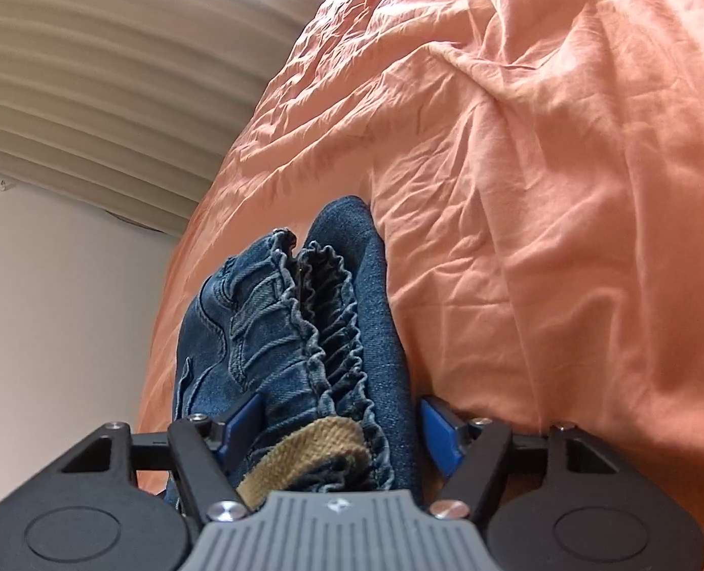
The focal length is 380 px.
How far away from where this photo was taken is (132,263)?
1606mm

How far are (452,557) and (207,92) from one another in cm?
163.5

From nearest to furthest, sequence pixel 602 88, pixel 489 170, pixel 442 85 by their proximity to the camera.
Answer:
pixel 602 88 → pixel 489 170 → pixel 442 85

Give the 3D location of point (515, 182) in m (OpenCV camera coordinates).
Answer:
(0.054, -0.035, 0.113)

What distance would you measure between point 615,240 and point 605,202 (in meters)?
0.01

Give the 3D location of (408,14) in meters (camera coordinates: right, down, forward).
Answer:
(0.046, -0.216, 0.241)

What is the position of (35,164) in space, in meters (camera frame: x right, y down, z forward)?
(-1.604, -0.665, 1.354)

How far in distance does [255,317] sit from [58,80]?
1.82 metres

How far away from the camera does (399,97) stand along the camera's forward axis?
0.20 m

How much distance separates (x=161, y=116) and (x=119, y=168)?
0.38 m

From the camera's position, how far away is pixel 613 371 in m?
0.07

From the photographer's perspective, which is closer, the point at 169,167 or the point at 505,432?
the point at 505,432

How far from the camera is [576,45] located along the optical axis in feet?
0.35

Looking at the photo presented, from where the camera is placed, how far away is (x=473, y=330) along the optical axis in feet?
0.39

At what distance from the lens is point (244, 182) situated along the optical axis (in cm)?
56.4

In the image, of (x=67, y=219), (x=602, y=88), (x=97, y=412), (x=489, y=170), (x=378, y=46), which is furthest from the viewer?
(x=67, y=219)

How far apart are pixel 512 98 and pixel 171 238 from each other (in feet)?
6.57

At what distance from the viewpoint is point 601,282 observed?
80 mm

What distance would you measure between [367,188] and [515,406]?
0.16m

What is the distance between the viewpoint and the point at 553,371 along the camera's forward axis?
0.288 feet

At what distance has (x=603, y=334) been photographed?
7.8 cm

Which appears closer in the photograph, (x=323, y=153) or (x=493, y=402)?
(x=493, y=402)

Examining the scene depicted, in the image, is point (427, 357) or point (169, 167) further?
point (169, 167)
